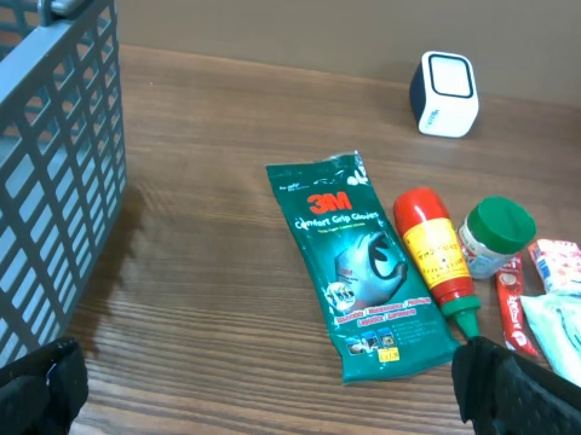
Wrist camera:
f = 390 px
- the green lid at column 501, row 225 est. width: 2.5 in
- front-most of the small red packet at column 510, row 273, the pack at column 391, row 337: the pack
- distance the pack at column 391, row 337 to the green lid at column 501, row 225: 6.9 in
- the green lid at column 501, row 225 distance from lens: 16.7 in
